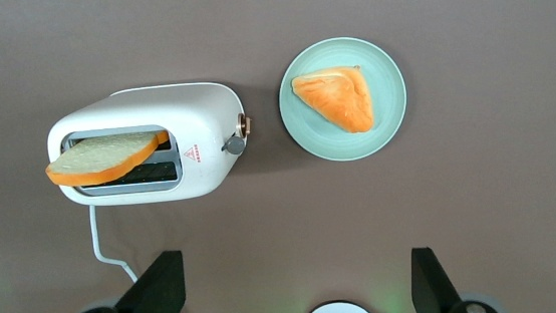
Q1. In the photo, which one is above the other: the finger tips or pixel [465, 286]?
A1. the finger tips

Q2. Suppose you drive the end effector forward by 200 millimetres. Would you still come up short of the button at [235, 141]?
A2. yes

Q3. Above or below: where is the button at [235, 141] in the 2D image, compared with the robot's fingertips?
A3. above

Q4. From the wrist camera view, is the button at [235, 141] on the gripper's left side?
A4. yes

